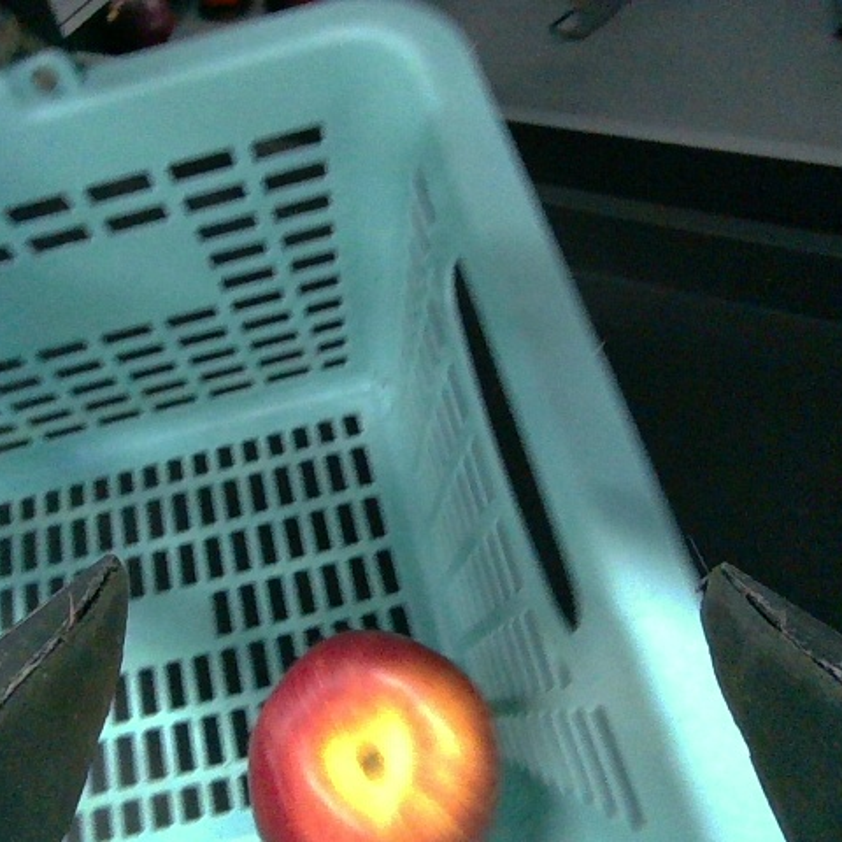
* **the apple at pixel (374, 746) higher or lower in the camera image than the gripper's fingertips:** lower
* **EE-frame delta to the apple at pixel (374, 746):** 0.2 centimetres left, 11.9 centimetres down, 5.8 centimetres forward
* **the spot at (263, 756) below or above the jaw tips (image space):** below
